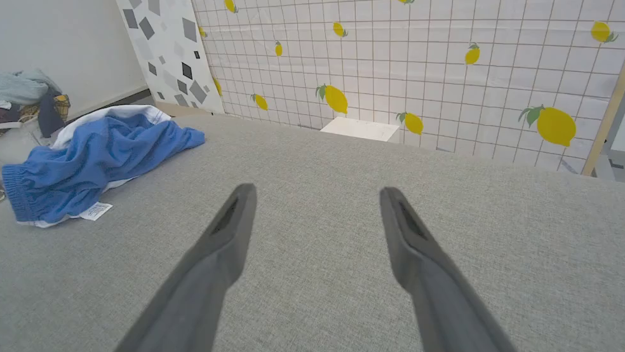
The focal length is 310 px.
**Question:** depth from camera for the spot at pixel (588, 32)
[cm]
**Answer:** The depth is 59.9 centimetres.

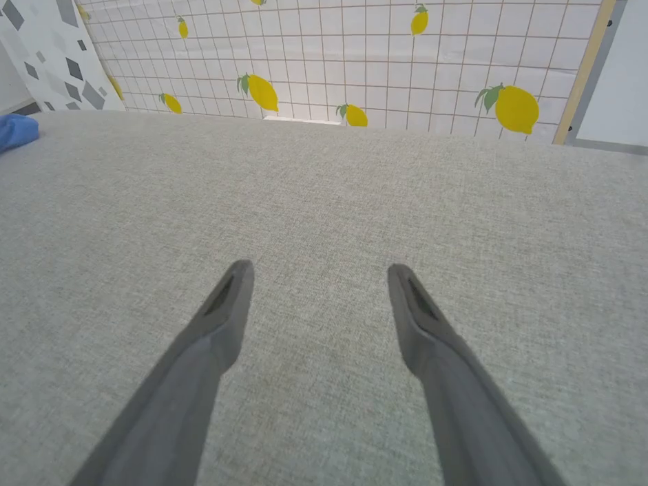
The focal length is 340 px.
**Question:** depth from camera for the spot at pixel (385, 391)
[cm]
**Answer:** The depth is 12.0 centimetres.

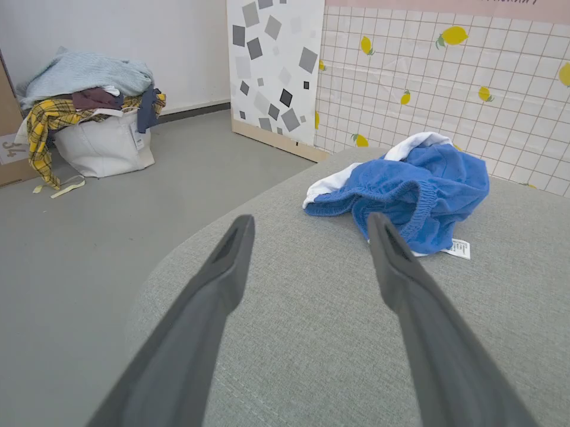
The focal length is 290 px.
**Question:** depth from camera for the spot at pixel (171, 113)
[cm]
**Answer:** The depth is 177.7 centimetres.

